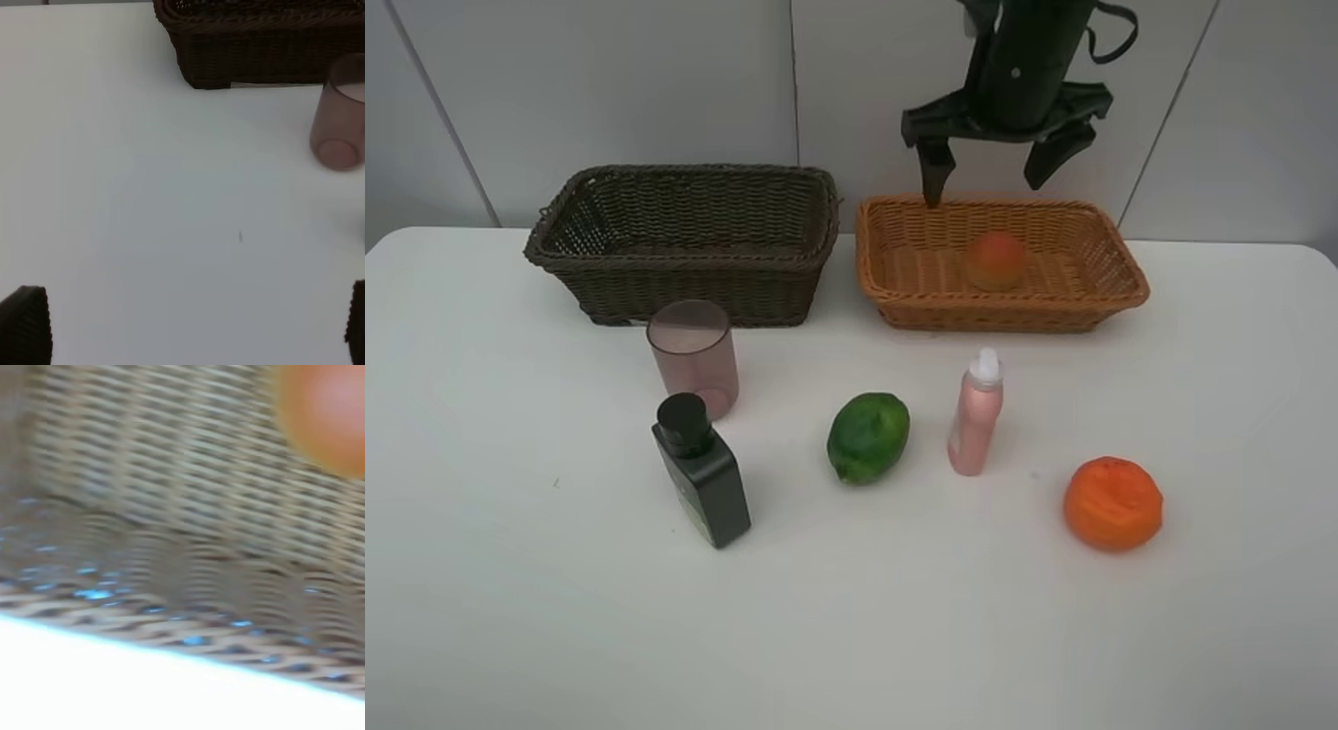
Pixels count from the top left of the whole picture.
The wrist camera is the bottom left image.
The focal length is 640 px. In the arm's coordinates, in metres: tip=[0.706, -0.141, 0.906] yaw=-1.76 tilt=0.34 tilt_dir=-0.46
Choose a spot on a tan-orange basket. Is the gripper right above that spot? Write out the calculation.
Tan-orange basket: pixel (120, 462)
Spot straight below the gripper: (159, 527)
Gap right in the image ~ -0.016 m
Gap up in the image ~ 0.026 m
Image right, in the arm's axes = (cos(yaw), sin(yaw)) = (cos(-1.76), sin(-1.76)) = (-0.188, -0.982)
Image up, in the arm's axes = (-sin(yaw), cos(yaw)) = (0.982, -0.188)
Move = gap right * image right + gap up * image up = -0.016 * (-0.188, -0.982) + 0.026 * (0.982, -0.188) = (0.029, 0.011) m
Goal = tip + move = (0.706, -0.141) + (0.029, 0.011) = (0.735, -0.130) m
Distance to move = sqrt(0.029**2 + 0.011**2) = 0.031 m
Lined up (within 0.02 m)? 0.031 >= 0.02, so no
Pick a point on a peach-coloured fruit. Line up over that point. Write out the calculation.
Peach-coloured fruit: pixel (363, 388)
Spot straight below the gripper: (159, 527)
Gap right in the image ~ 0.071 m
Gap up in the image ~ 0.055 m
Image right, in the arm's axes = (cos(yaw), sin(yaw)) = (cos(-1.76), sin(-1.76)) = (-0.188, -0.982)
Image up, in the arm's axes = (-sin(yaw), cos(yaw)) = (0.982, -0.188)
Move = gap right * image right + gap up * image up = 0.071 * (-0.188, -0.982) + 0.055 * (0.982, -0.188) = (0.041, -0.080) m
Goal = tip + move = (0.706, -0.141) + (0.041, -0.080) = (0.747, -0.221) m
Distance to move = sqrt(0.041**2 + (-0.080)**2) = 0.090 m
Already lined up (within 0.02 m)? 0.090 >= 0.02, so no
